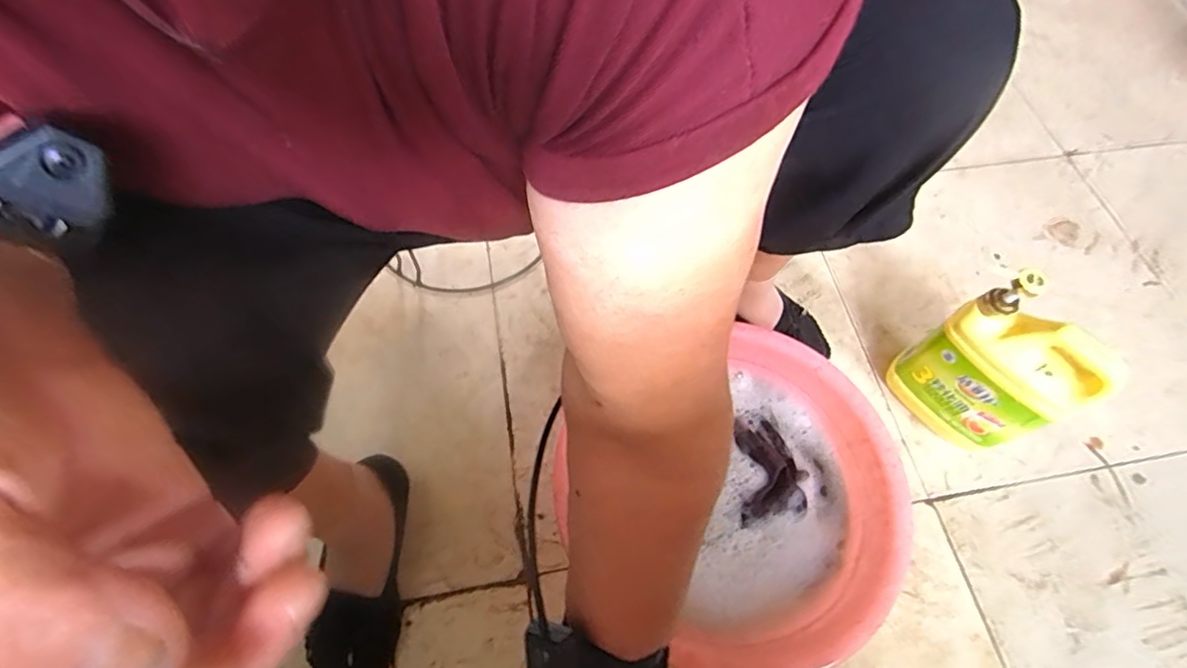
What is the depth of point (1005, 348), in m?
0.576
